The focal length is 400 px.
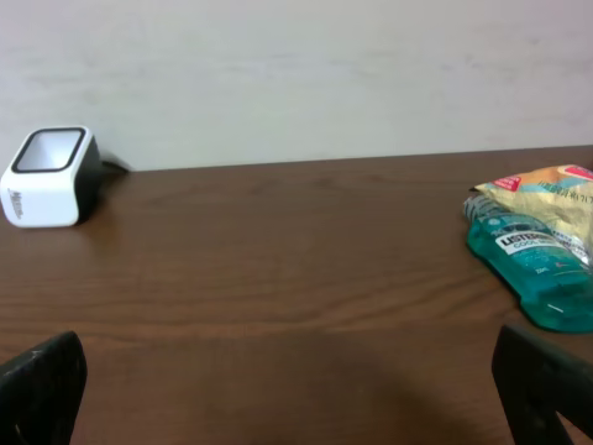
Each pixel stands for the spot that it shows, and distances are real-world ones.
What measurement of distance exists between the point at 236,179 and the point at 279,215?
117mm

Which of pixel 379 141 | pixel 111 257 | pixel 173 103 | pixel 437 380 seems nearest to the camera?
pixel 437 380

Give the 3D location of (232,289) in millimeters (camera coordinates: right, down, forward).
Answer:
(-58, 61, 363)

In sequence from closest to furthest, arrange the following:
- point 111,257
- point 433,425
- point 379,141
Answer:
point 433,425 → point 111,257 → point 379,141

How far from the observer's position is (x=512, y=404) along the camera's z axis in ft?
0.298

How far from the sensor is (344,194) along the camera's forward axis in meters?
0.511

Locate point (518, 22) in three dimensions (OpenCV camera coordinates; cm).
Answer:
(29.2, -26.3, 53.3)

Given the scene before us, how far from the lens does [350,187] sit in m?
0.527

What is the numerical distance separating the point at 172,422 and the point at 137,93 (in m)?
0.437

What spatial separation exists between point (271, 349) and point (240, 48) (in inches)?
15.47

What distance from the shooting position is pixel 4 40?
493 mm

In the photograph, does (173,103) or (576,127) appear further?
(576,127)

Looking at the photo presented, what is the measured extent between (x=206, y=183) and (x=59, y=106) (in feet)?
0.756

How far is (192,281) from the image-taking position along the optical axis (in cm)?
37.4

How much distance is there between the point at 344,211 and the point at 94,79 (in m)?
0.376

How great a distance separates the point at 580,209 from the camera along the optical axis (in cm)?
36.8

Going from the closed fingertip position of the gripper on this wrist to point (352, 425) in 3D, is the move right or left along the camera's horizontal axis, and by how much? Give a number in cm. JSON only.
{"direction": "right", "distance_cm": 3.9}

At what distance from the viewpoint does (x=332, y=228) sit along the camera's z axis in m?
0.444

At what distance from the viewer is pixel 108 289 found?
0.366 meters

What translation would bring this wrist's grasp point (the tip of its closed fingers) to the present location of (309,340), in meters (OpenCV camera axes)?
(0.013, 0.057, 0.217)

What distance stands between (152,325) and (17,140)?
414mm

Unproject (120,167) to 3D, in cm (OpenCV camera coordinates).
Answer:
(-26.3, -8.2, 58.8)

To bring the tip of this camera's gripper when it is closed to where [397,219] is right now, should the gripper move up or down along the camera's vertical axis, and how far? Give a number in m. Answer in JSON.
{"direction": "up", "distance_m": 0.038}

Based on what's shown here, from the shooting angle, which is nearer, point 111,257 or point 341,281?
point 341,281

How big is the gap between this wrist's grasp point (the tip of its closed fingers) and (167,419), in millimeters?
206

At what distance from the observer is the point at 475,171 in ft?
1.828
